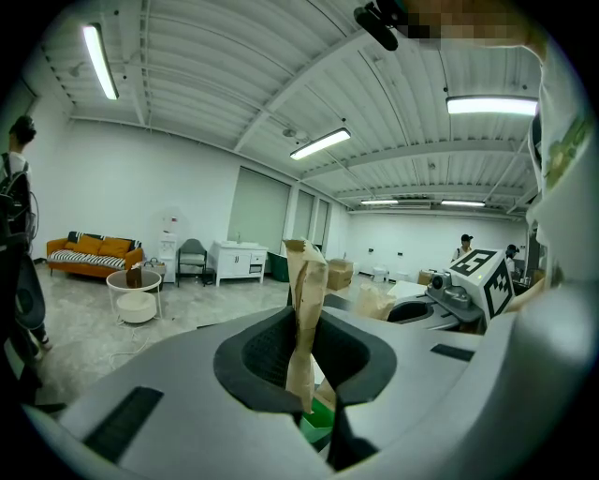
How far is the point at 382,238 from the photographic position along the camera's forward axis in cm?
544.2

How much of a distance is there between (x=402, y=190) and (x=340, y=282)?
338.3 cm

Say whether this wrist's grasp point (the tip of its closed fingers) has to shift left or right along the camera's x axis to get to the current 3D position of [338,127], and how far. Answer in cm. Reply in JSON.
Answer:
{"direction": "right", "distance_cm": 65.3}

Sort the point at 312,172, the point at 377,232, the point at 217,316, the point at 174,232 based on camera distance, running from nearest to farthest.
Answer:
the point at 217,316 → the point at 174,232 → the point at 312,172 → the point at 377,232

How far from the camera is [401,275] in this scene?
4.66 m

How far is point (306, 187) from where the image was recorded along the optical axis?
4750 millimetres

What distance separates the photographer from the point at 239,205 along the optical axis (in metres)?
3.38

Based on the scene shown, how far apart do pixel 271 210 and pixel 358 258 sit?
436.7cm

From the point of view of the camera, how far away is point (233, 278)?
317.9 cm

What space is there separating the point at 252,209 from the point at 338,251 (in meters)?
3.98

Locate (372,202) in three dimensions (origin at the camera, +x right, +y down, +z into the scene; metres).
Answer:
(2.599, -1.372, 4.762)

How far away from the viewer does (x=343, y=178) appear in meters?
4.12

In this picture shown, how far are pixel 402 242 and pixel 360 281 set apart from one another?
7.715 ft

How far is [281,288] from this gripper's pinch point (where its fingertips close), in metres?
3.28

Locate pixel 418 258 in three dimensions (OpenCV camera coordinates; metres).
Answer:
(4.455, 0.708, 4.419)

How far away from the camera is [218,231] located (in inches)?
117.91

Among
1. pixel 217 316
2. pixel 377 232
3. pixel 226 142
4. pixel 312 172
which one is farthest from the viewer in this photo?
pixel 377 232

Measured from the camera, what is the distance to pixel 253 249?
3.03m

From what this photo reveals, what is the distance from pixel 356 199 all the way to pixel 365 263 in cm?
282.6

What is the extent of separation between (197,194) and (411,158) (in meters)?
4.74

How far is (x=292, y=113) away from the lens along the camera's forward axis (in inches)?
74.67

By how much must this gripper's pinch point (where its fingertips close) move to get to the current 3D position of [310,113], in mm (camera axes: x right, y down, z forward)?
(146, -2104, 1749)

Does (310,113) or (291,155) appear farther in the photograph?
(291,155)

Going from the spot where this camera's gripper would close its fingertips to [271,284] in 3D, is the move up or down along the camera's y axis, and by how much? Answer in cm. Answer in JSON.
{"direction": "down", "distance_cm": 103.7}

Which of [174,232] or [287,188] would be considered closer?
[174,232]

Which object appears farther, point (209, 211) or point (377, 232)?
point (377, 232)

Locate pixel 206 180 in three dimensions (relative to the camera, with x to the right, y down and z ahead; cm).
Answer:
(-211.1, -132.3, 269.0)
